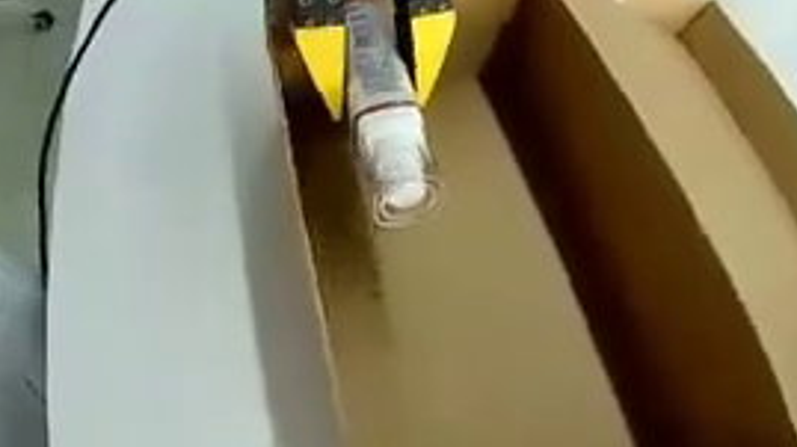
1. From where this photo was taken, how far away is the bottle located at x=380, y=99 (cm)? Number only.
25.6
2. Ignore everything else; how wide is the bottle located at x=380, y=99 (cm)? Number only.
2.9
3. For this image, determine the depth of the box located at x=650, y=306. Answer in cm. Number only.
27.6
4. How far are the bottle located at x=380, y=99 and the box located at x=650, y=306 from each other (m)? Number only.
0.156
